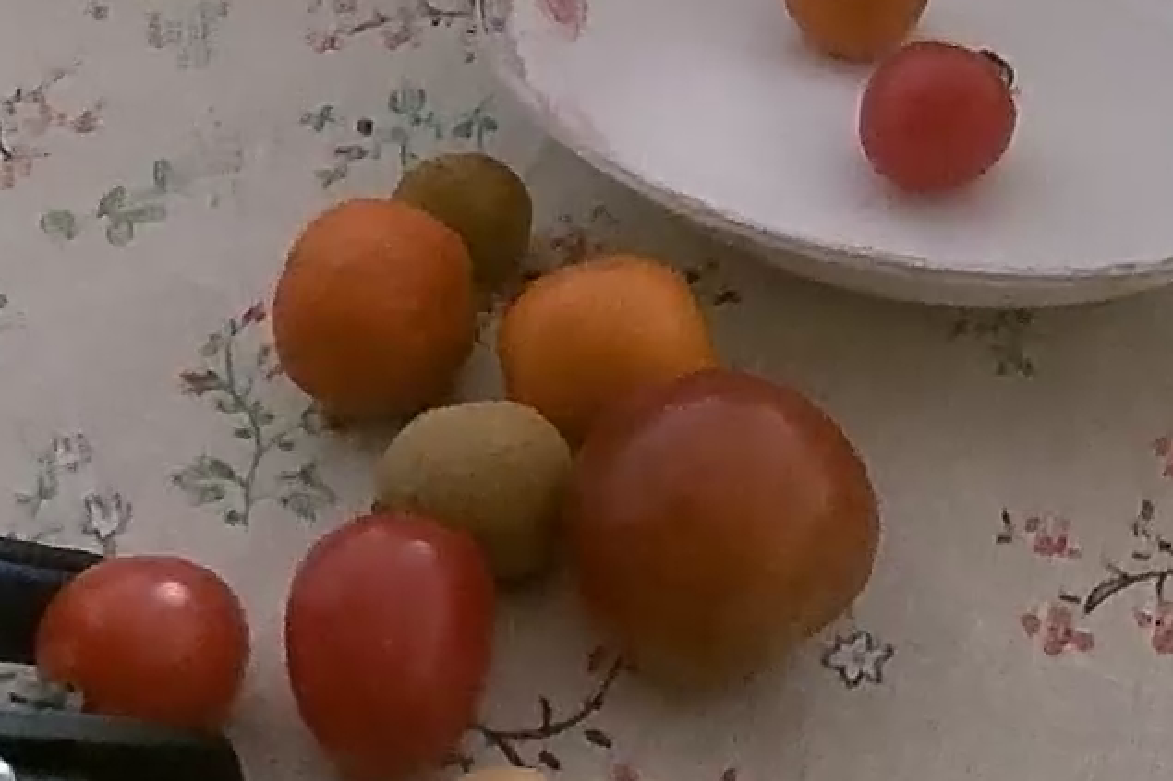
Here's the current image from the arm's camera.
Query: Working left-to-right across the frame, which of the red tomato located at [390, 612] and the orange fruit located at [604, 329] gets handled last, the red tomato located at [390, 612] or the orange fruit located at [604, 329]?
Result: The orange fruit.
Query: If the hand sits mid-frame, which side of it, left or right, has more room to spare because of the red tomato located at [390, 612]?
Result: Right.
